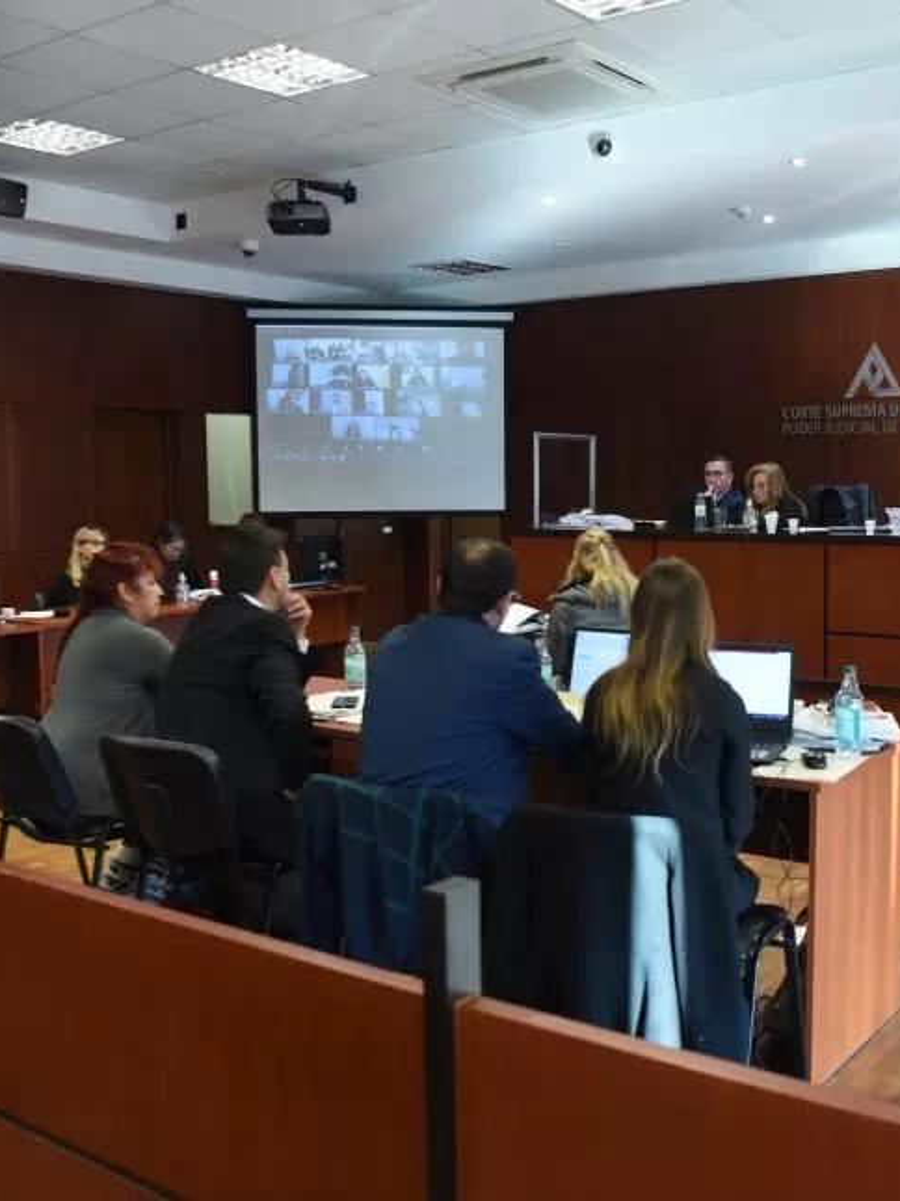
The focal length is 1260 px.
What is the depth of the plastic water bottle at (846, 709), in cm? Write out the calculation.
Edges: (845, 665), (850, 752)
True size ≈ 24.3 cm
Apparent size = sqrt((850 - 845)^2 + (752 - 665)^2) = 87 px
Distance from the camera = focal length * true size / apparent size = 1260 * 24.3 / 87 = 351.9 cm
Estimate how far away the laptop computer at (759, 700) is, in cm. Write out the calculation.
Edges: (755, 646), (755, 762)
True size ≈ 32.7 cm
Apparent size = 762 - 646 = 116 px
Distance from the camera = focal length * true size / apparent size = 1260 * 32.7 / 116 = 355.2 cm
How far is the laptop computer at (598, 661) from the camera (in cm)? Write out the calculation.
Edges: (585, 629), (585, 694)
True size ≈ 21.1 cm
Apparent size = 694 - 629 = 65 px
Distance from the camera = focal length * true size / apparent size = 1260 * 21.1 / 65 = 409.0 cm
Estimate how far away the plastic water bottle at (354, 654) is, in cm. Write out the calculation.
Edges: (355, 625), (354, 690)
True size ≈ 23.3 cm
Apparent size = sqrt((355 - 354)^2 + (690 - 625)^2) = 65 px
Distance from the camera = focal length * true size / apparent size = 1260 * 23.3 / 65 = 451.7 cm
